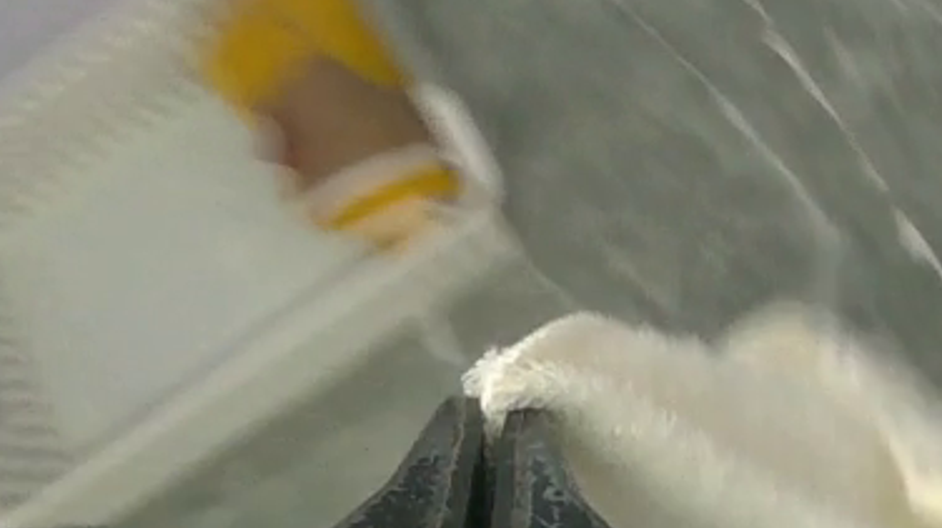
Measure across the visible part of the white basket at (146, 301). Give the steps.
Actual span ≈ 22.8 cm
Opposite edges: (36, 64), (276, 412)
Span in pixels = √((276 − 36)² + (412 − 64)²) = 423 px
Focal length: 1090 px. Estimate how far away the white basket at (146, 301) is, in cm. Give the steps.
Depth = focal length × actual span ÷ span in pixels = 1090 × 22.8 ÷ 423 = 58.8 cm
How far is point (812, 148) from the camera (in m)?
0.535
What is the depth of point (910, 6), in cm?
54.2
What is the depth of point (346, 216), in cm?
53.3
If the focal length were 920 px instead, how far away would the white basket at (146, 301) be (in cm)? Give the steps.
Depth = focal length × actual span ÷ span in pixels = 920 × 22.8 ÷ 423 = 49.6 cm
